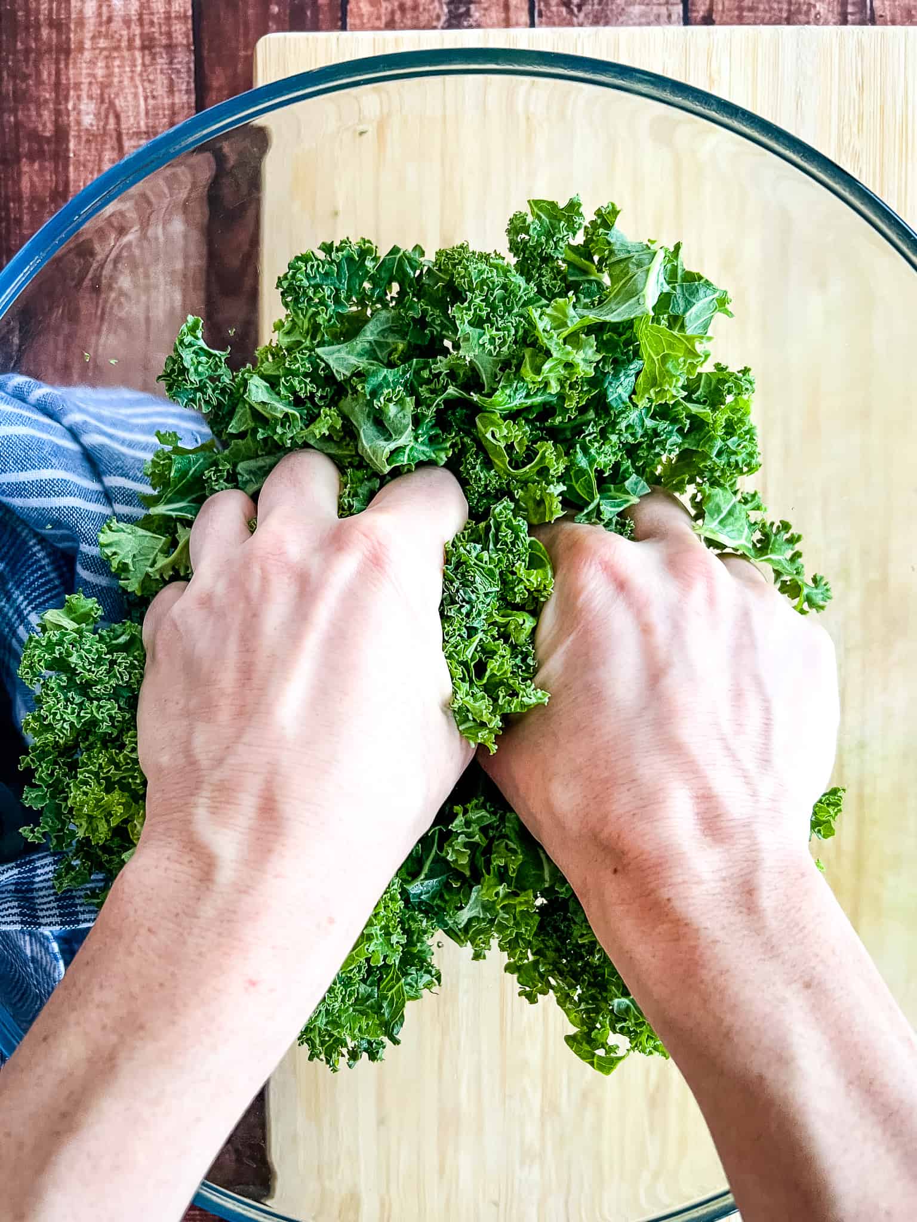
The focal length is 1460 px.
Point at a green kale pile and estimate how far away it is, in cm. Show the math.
Pixel: (523, 454)
Edges: (303, 1041), (572, 204)
Size in pixels = sqrt((572 - 303)^2 + (1041 - 204)^2) = 879 px
Real size ≈ 25.0 cm
Distance from the camera = focal length * real size / size in pixels = 1460 * 25.0 / 879 = 41.5 cm
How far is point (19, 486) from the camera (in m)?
0.459
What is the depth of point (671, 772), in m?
0.381
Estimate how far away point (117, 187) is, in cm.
45.3
